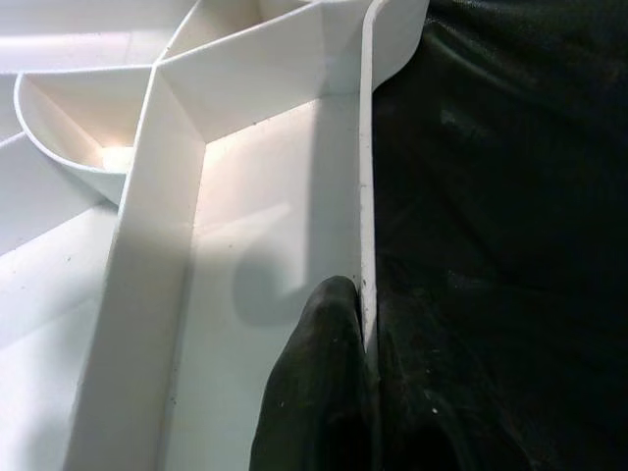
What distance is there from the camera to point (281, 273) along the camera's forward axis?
0.110 meters

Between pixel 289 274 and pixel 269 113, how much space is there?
0.195ft

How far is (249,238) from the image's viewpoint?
0.387ft

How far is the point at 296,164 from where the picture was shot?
125mm

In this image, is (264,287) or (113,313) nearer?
(113,313)

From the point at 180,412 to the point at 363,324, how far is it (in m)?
0.062

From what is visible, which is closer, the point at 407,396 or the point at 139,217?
the point at 407,396

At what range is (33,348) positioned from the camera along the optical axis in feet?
0.382

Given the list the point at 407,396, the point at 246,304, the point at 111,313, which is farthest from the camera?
the point at 246,304

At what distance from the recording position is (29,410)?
0.107 metres

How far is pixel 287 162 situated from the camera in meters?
0.127

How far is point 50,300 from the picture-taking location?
0.404 ft

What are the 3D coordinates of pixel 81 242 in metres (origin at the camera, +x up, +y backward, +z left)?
(-0.002, -0.130, 0.078)

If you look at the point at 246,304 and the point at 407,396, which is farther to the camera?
the point at 246,304

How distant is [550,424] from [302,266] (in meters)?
0.066

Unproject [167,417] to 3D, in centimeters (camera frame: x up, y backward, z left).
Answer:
(-4.5, -9.7, 3.7)

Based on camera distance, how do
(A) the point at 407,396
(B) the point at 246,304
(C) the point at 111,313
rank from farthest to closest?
(B) the point at 246,304 → (C) the point at 111,313 → (A) the point at 407,396

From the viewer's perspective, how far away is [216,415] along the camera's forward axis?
0.096 m

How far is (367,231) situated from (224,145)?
3.27 inches

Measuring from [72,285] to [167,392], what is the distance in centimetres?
5.2

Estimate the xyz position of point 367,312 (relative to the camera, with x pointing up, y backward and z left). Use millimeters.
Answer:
(-12, -63, -8)

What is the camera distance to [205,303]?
0.364 ft
